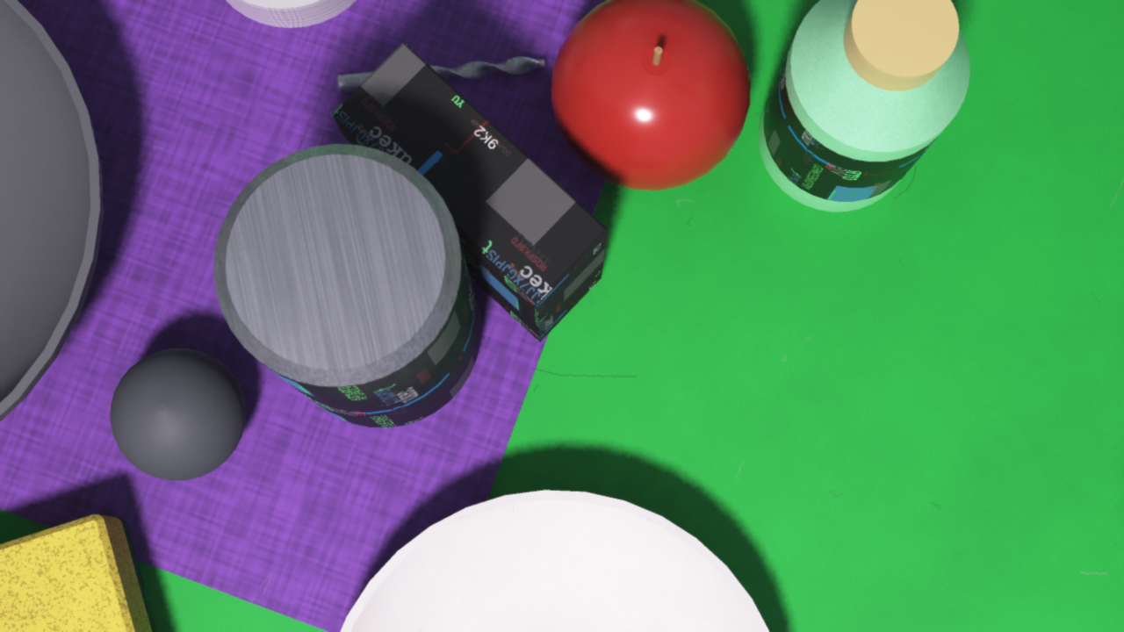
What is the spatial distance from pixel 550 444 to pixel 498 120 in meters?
0.114

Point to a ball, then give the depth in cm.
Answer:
(177, 414), 48.8 cm

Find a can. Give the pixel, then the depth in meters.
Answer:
(350, 284), 0.414 meters

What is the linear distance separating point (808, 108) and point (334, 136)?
6.74 inches

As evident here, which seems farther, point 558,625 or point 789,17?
point 789,17

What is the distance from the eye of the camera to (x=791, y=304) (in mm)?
539

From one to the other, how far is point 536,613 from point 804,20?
208 mm

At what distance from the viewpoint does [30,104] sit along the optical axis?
529mm

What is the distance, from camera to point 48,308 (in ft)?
1.695

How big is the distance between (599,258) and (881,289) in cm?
10.8

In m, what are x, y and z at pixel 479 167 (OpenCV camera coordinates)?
(-0.025, -0.044, 0.465)

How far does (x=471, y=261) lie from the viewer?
0.497 meters

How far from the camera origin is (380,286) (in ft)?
1.357

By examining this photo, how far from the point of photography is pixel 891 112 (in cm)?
45.7

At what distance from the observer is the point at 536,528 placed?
50.6cm

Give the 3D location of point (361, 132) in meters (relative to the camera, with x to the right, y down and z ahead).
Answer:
(-0.060, -0.055, 0.467)

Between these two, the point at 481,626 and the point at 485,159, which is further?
the point at 481,626

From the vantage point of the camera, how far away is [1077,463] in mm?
531

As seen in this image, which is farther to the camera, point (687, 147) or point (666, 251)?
point (666, 251)
